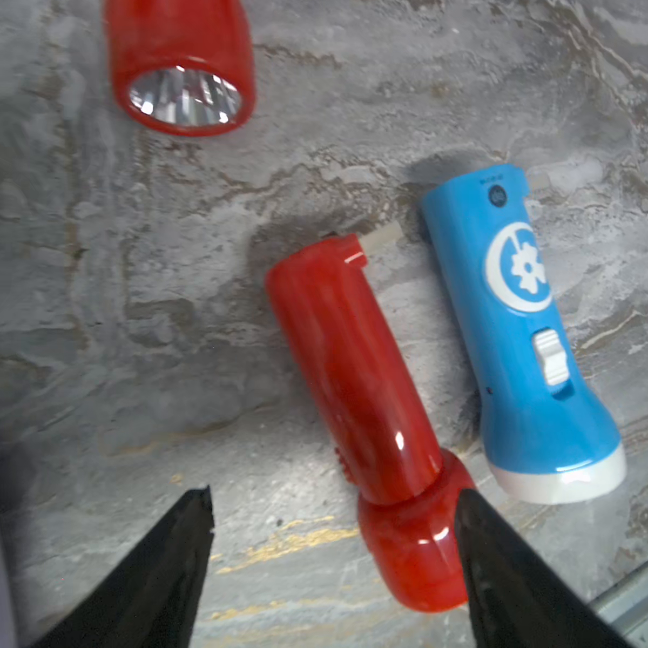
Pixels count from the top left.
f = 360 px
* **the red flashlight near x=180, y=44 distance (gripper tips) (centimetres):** 13
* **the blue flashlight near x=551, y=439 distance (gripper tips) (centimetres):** 8
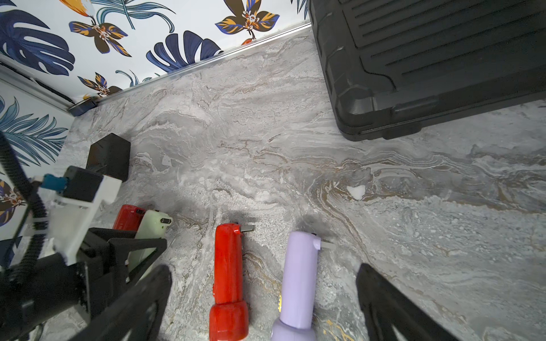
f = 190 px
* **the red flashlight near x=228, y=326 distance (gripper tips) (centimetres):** 18
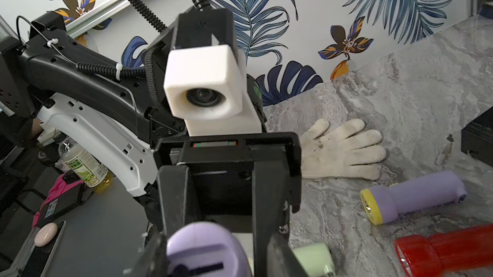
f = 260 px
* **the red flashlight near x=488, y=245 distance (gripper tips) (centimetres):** 36
